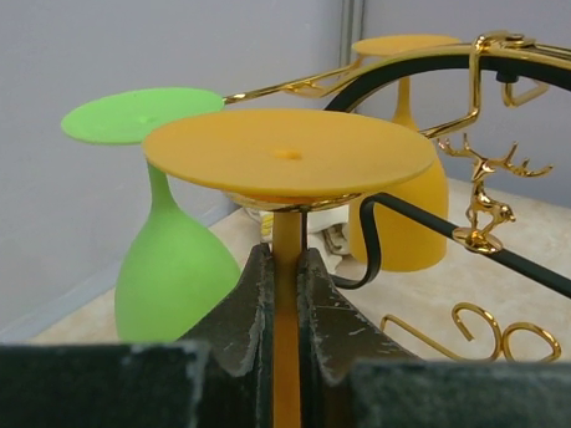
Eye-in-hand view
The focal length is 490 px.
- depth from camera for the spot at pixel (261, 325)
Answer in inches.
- In this image, the depth of the spot at pixel (261, 325) is roughly 3.6 inches.
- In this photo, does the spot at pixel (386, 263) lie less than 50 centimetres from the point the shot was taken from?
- yes
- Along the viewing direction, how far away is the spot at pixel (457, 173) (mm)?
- In this image, the depth of the spot at pixel (457, 173) is roughly 796 millimetres.
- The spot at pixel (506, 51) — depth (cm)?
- From the viewpoint of this photo, the spot at pixel (506, 51) is 18.3 centimetres away.
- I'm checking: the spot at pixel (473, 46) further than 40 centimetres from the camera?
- no
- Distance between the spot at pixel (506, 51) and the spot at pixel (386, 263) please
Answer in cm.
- distance from the spot at pixel (506, 51) to the spot at pixel (386, 263) is roughly 22.4 centimetres
